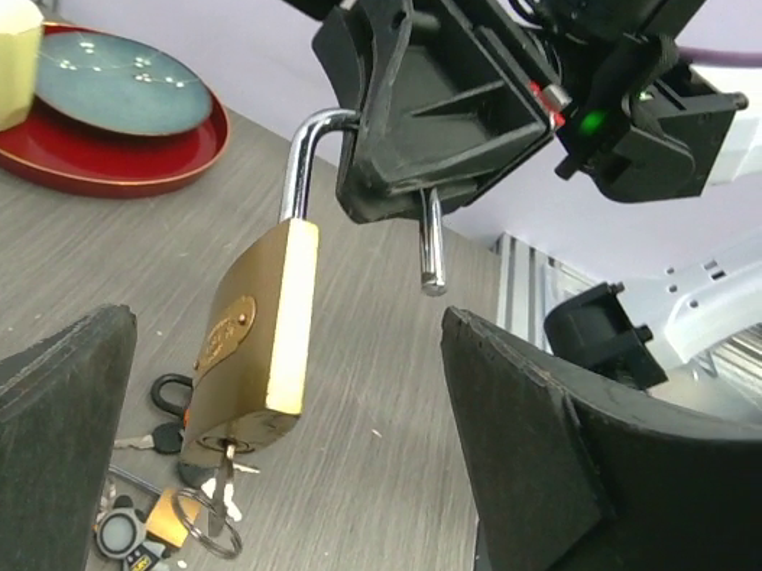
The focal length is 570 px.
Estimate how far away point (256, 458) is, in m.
0.41
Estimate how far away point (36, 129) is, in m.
0.56
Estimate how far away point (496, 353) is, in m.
0.11
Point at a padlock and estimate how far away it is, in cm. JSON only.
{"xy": [249, 370], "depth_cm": 12.6}
